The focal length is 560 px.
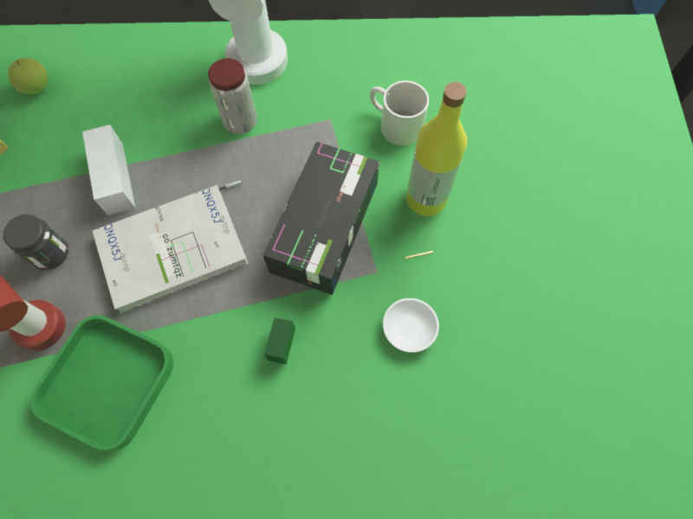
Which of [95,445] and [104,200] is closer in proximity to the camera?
[95,445]

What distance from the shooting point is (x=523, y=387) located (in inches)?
35.70

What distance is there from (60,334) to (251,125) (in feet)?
1.648

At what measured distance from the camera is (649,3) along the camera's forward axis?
2.207 meters

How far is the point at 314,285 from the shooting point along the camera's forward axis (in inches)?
37.57

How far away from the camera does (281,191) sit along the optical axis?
3.422ft

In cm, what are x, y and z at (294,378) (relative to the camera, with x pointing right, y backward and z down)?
(-8.4, -91.3, 19.3)

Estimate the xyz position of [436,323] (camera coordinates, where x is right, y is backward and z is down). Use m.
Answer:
(0.147, -0.924, 0.106)

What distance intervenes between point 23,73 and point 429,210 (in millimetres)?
813

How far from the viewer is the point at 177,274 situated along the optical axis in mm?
954

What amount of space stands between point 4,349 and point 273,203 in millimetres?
510

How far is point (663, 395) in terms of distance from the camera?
90.1cm

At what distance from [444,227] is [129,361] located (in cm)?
58.6

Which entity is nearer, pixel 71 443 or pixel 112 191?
pixel 71 443

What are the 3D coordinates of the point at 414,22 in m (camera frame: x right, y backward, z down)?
(0.145, -1.197, -0.504)

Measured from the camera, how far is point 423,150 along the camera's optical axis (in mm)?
856

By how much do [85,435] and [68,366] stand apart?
0.388 feet

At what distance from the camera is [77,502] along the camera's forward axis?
84.4 centimetres

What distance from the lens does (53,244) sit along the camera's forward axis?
94.1 centimetres

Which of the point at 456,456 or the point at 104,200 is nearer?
the point at 456,456

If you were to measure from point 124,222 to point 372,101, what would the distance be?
509 mm
